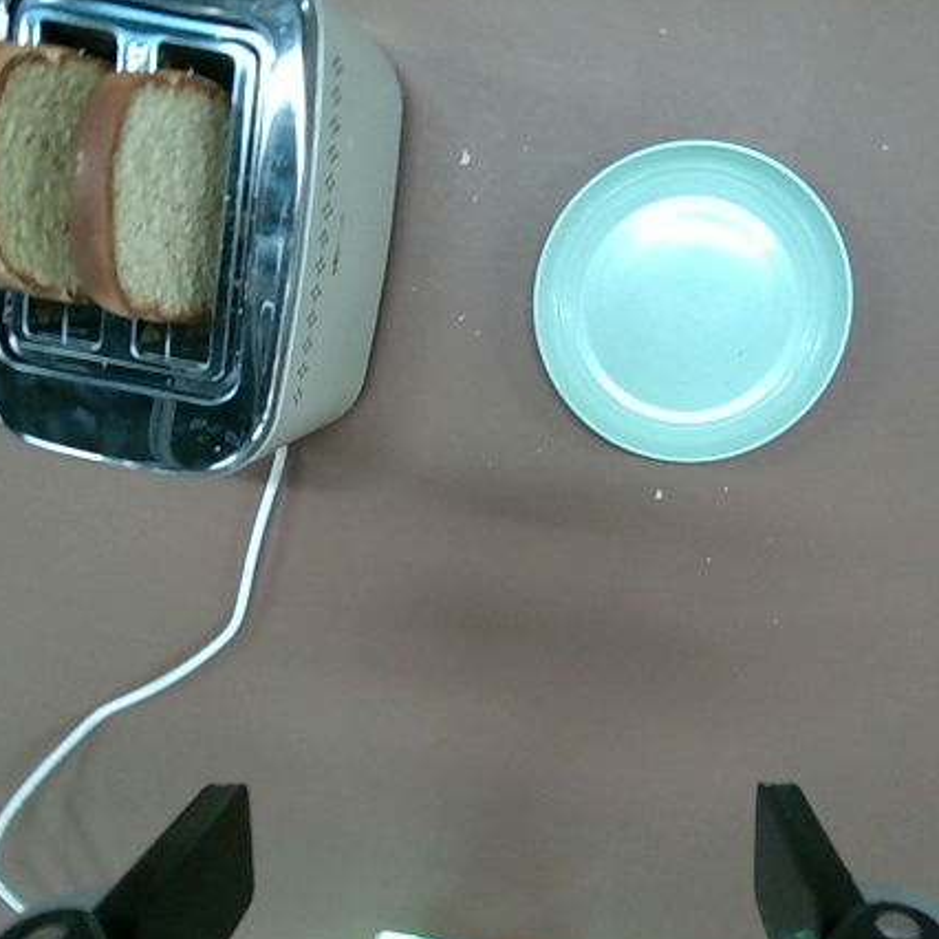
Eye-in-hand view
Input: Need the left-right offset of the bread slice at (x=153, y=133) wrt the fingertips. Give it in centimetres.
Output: left by 15.8
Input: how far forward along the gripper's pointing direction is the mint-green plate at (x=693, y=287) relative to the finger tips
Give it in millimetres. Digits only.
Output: 400
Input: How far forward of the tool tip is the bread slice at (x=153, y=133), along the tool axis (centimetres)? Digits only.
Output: 20.2
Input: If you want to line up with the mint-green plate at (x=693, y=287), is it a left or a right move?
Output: right
